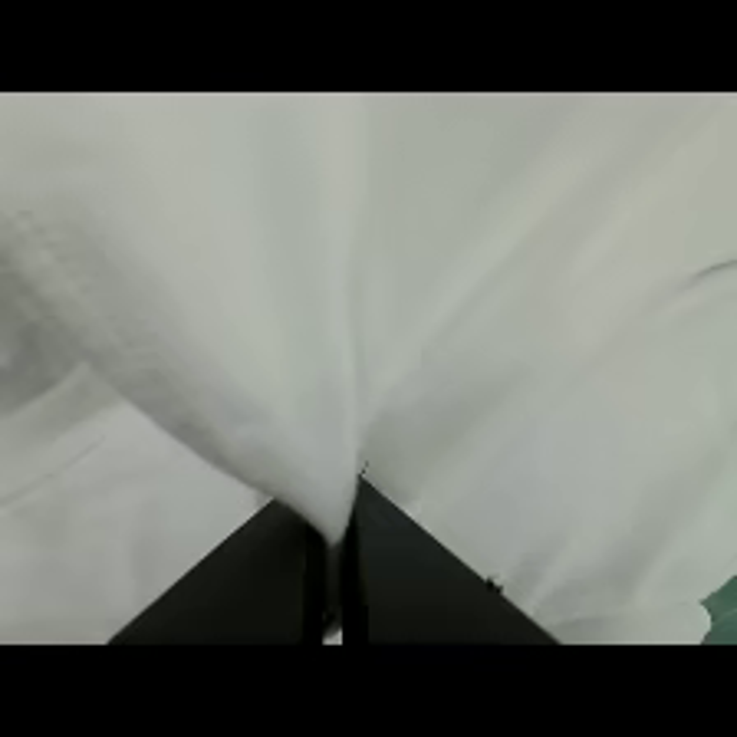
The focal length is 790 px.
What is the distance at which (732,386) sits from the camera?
31.0 cm

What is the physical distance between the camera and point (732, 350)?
0.988ft
